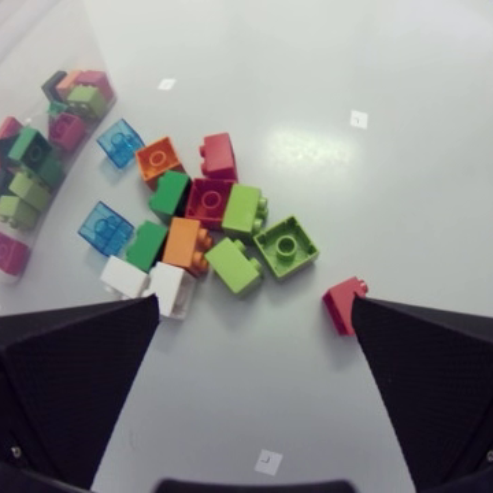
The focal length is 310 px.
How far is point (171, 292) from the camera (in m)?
0.184
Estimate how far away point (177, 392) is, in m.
0.189
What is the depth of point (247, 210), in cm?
19.9
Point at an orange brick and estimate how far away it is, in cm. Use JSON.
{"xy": [189, 240], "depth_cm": 19.5}
